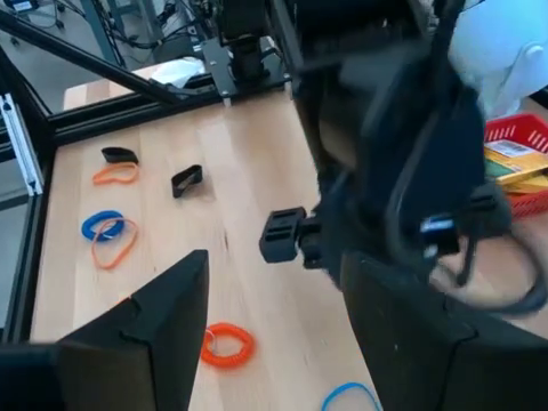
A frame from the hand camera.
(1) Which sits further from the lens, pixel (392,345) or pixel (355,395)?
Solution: pixel (355,395)
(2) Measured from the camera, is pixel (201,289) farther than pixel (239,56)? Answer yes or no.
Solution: no
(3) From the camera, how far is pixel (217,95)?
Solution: about 24 inches
